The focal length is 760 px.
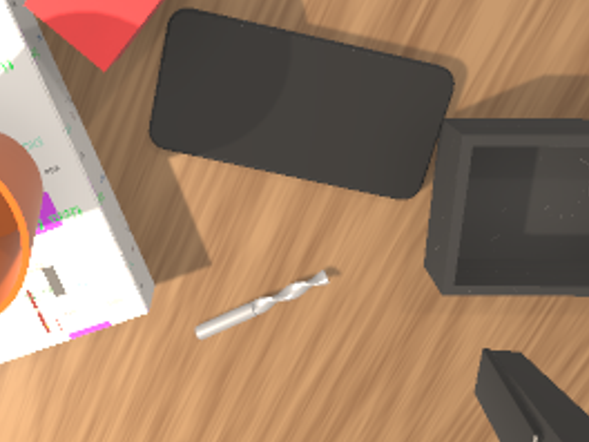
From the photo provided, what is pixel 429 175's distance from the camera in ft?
1.35

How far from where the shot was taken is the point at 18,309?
1.246 ft

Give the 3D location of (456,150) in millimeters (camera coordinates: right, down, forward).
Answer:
(77, -33, 374)

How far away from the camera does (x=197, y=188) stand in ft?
1.32

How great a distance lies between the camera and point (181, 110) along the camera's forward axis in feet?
1.25

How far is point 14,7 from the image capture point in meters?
0.34

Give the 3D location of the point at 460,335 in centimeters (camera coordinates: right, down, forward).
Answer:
(9.6, 6.7, 44.5)

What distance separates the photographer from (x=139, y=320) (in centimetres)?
42.5

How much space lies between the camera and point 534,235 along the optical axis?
425 millimetres

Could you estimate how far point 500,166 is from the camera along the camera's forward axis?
16.15 inches
